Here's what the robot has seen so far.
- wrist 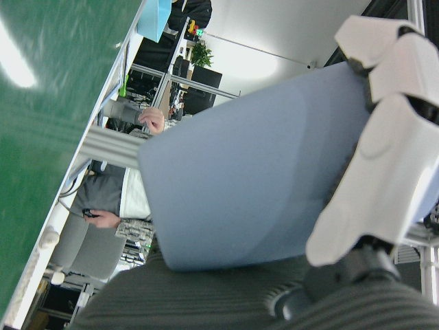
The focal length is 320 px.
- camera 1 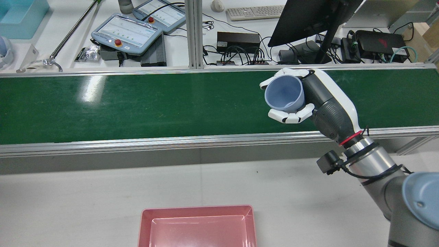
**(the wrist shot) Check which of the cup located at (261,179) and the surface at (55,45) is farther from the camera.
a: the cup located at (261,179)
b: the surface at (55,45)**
b

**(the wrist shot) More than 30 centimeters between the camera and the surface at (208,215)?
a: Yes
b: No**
b

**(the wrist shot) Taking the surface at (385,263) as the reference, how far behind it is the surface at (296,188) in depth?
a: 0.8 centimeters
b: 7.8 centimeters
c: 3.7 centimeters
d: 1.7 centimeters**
c

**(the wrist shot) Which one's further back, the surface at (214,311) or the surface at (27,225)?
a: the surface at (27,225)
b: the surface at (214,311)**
a

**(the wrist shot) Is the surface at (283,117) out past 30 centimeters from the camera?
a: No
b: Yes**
a

